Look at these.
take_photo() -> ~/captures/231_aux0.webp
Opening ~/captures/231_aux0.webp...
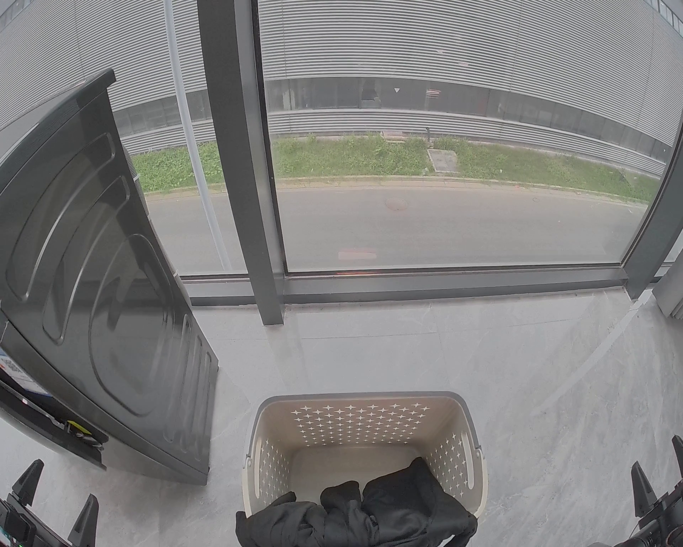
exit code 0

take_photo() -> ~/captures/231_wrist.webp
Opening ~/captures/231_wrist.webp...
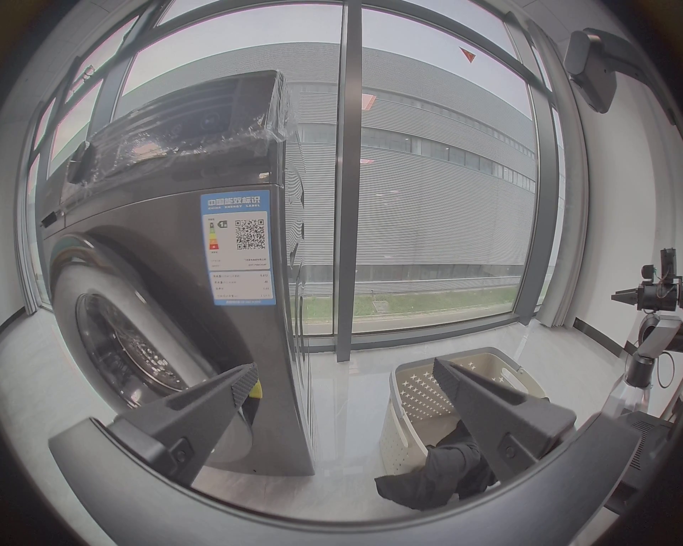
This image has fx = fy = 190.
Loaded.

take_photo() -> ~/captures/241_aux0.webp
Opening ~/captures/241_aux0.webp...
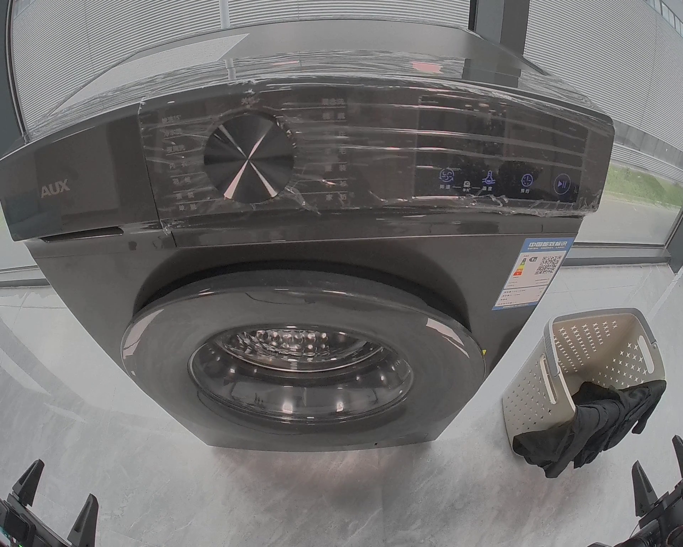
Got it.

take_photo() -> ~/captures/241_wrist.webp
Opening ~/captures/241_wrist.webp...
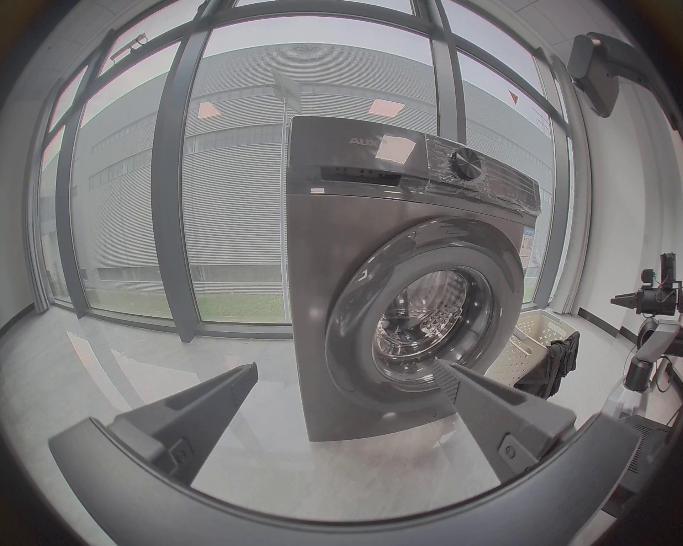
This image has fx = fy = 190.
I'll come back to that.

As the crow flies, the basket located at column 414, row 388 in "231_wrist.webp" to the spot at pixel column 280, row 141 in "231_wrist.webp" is 606 mm.
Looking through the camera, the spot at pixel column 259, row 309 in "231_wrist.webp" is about 182 mm away.
